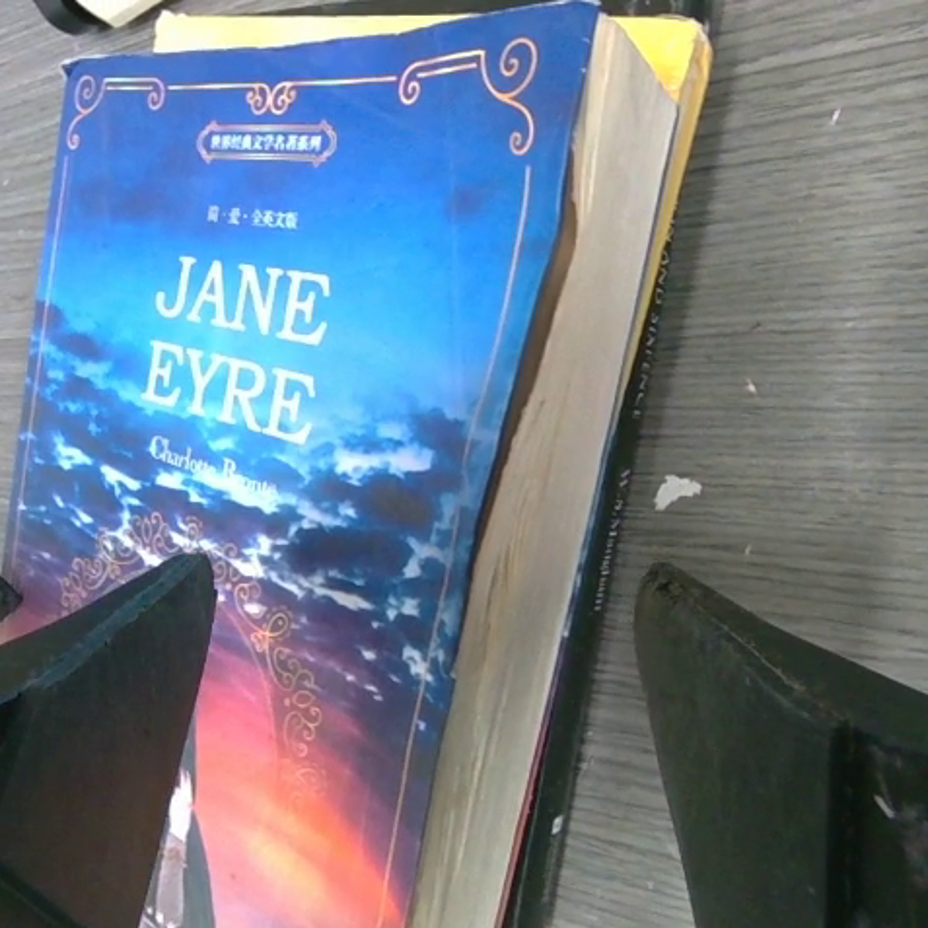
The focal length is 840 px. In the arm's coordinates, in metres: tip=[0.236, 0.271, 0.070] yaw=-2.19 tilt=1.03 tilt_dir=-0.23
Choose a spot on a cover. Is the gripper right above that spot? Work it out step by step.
Cover: pixel (304, 193)
Spot straight below the gripper: (418, 579)
Gap right in the image ≈ -0.022 m
Gap up in the image ≈ 0.072 m
Image right, in the arm's axes = (cos(yaw), sin(yaw)) = (cos(-2.19), sin(-2.19)) = (-0.580, -0.814)
Image up, in the arm's axes = (-sin(yaw), cos(yaw)) = (0.814, -0.580)
Move = gap right × image right + gap up × image up = -0.022 × (-0.580, -0.814) + 0.072 × (0.814, -0.580) = (0.071, -0.024) m
Target = tip + move = (0.236, 0.271) + (0.071, -0.024) = (0.307, 0.247) m
Distance to move = √(0.071² + (-0.024)²) = 0.075 m
Lined up (within 0.02 m)? 0.075 ≥ 0.02, so no
